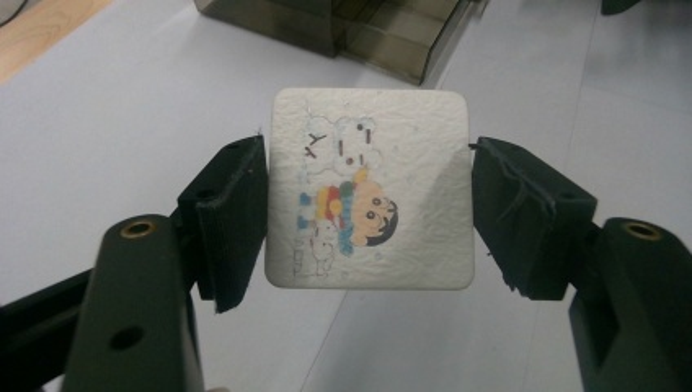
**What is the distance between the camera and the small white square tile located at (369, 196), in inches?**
3.9 in

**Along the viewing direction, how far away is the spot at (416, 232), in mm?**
96 mm

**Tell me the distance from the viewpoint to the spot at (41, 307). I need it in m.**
0.065 m

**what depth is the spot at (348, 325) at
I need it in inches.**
6.9 in

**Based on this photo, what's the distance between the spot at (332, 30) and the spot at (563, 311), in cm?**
22.5 cm

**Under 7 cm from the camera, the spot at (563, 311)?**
No

